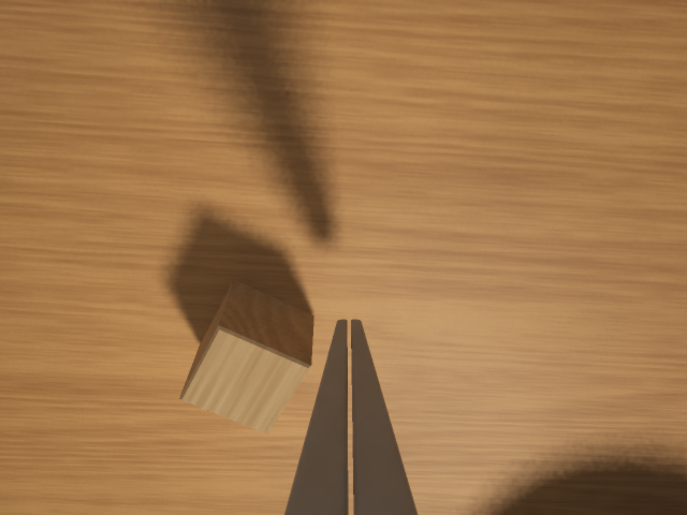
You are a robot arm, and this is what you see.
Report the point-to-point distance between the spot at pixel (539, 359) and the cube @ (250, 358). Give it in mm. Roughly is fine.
77mm
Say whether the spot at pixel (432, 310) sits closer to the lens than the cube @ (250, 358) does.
nope
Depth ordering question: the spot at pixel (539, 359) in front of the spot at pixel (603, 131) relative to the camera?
nope
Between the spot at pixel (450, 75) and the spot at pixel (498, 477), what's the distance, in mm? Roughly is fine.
117mm
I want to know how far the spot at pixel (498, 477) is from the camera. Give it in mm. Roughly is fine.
166mm
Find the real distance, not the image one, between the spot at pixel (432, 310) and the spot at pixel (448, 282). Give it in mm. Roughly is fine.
9mm
